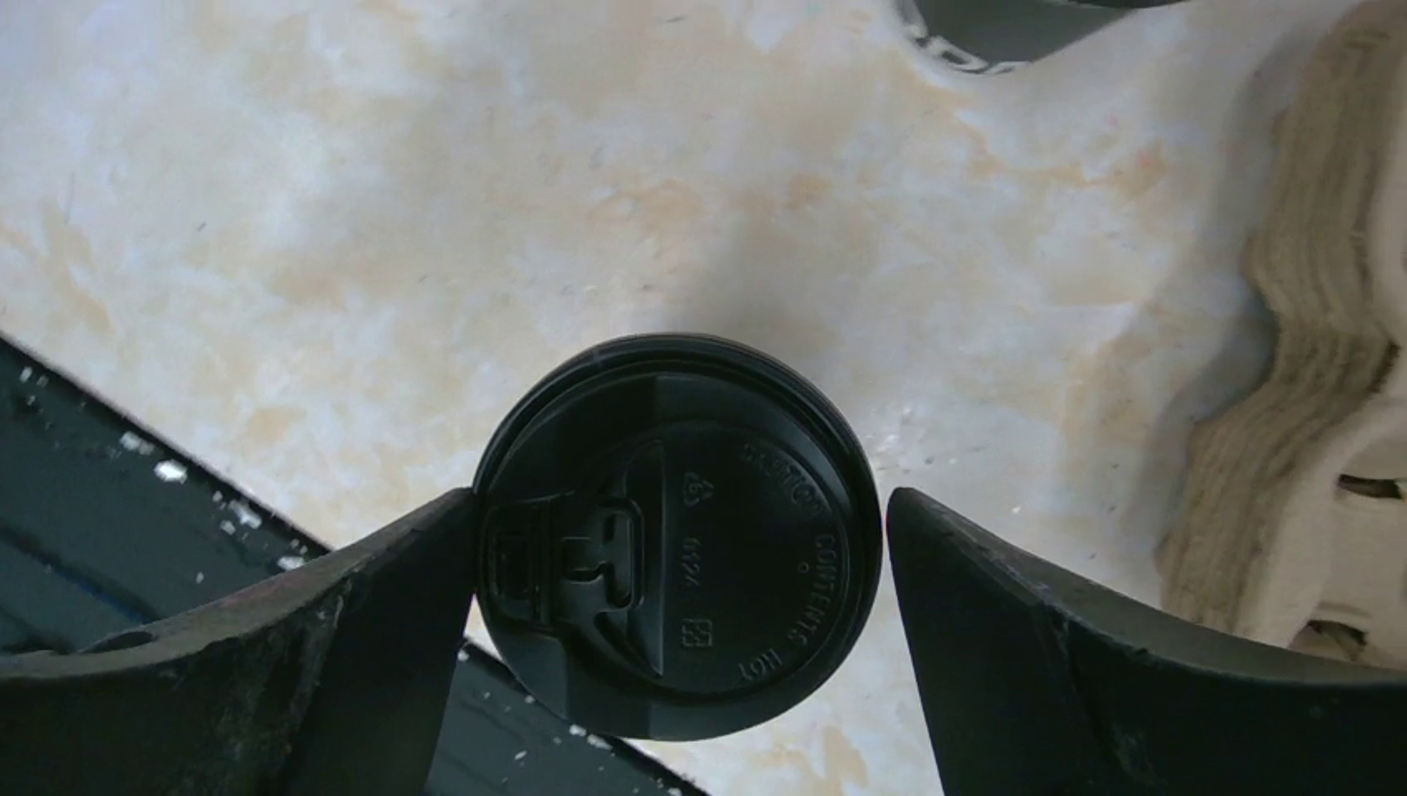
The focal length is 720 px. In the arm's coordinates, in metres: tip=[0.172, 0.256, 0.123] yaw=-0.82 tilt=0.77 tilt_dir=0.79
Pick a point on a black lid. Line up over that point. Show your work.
Black lid: pixel (676, 488)
Where the gripper would land: (685, 501)
Offset right in the image ≈ -0.001 m
Offset up in the image ≈ 0.005 m
Image right, in the arm's axes = (cos(yaw), sin(yaw)) = (cos(-0.82), sin(-0.82)) = (0.682, -0.731)
Image up, in the arm's axes = (-sin(yaw), cos(yaw)) = (0.731, 0.682)
Move = offset right × image right + offset up × image up = -0.001 × (0.682, -0.731) + 0.005 × (0.731, 0.682) = (0.003, 0.004) m
New position = tip + move = (0.172, 0.256) + (0.003, 0.004) = (0.175, 0.260) m
Distance to move = √(0.003² + 0.004²) = 0.005 m
Lined up to begin with (within 0.02 m)? 0.005 < 0.02, so yes
